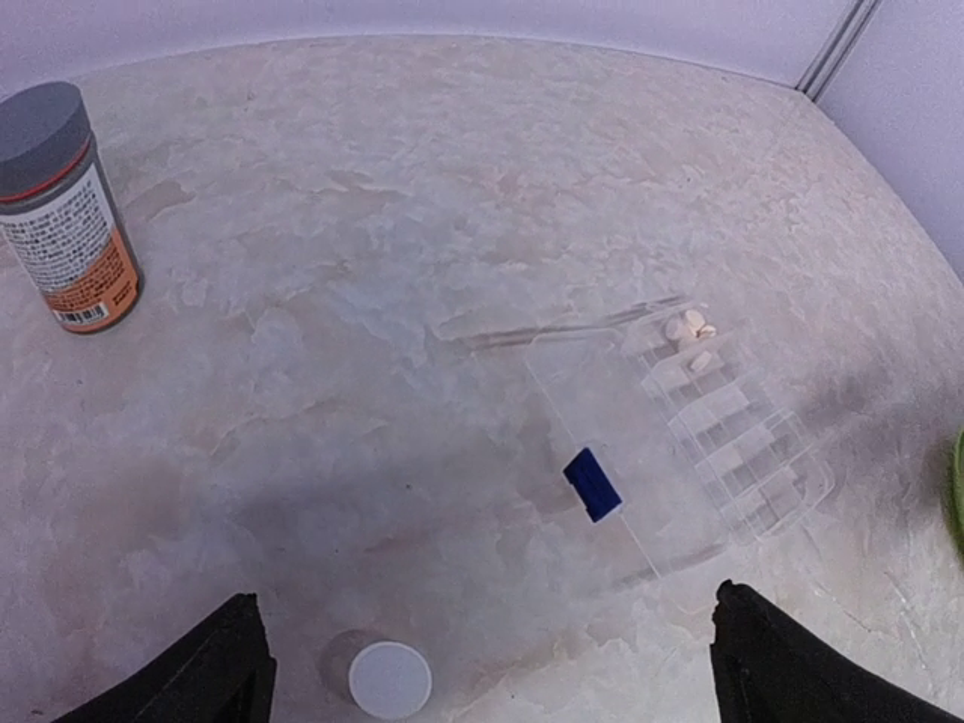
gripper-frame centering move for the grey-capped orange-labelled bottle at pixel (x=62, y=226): left: 6.3 in; up: 2.6 in
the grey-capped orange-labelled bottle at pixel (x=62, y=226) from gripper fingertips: 7.8 in
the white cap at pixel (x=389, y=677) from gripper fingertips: 3.6 in
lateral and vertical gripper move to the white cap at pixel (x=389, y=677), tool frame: left: 1.3 in; down: 3.1 in
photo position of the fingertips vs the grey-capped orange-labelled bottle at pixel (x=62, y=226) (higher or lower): lower
